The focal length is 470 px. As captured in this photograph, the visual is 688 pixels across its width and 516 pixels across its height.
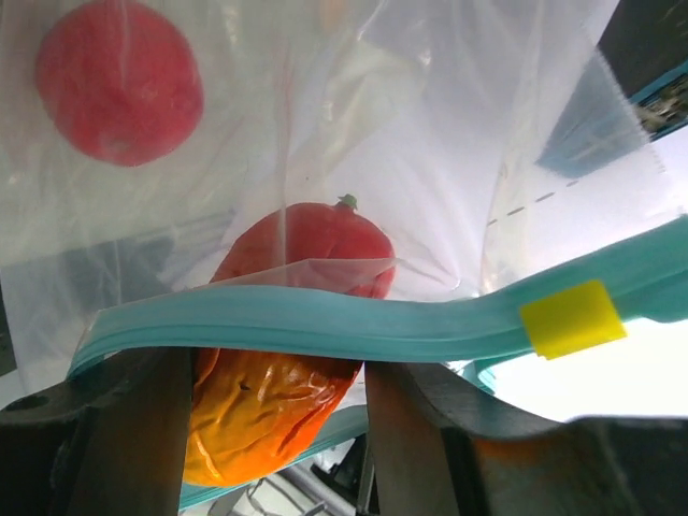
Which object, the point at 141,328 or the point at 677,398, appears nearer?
the point at 141,328

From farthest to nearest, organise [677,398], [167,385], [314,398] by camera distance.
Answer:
[677,398], [314,398], [167,385]

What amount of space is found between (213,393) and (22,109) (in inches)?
8.44

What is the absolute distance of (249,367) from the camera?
11.8 centimetres

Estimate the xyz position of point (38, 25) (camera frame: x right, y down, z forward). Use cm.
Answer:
(-15.0, -11.5, 21.5)

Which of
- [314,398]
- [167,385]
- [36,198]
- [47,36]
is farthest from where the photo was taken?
[36,198]

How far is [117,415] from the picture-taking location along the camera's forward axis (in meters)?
0.061

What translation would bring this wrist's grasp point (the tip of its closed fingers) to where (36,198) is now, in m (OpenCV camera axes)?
(-0.176, -0.056, 0.129)

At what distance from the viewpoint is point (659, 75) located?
1.029ft

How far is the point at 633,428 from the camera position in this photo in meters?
0.035

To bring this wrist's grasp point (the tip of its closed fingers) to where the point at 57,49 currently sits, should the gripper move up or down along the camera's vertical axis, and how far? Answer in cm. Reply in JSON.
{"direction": "up", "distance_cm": 12.5}

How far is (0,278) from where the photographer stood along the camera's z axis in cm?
30.3

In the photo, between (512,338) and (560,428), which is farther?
(512,338)

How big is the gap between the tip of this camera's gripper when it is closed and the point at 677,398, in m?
0.689

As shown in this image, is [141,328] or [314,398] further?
[314,398]

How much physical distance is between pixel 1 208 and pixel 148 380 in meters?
0.255

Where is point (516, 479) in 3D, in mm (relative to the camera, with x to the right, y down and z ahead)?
(13, 17, 37)

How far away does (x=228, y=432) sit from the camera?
0.121m

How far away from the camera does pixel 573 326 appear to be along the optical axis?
0.098m

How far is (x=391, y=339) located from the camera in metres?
0.104

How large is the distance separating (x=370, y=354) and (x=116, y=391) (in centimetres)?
5.2

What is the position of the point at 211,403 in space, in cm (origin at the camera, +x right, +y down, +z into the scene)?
(-3.4, 3.7, 11.5)

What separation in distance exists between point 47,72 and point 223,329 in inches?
8.41

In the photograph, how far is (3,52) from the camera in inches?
8.21

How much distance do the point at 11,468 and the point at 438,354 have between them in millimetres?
82

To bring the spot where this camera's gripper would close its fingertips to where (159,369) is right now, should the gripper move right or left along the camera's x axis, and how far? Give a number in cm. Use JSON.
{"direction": "left", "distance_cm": 1.7}

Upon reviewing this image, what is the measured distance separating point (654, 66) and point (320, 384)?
33.1 centimetres
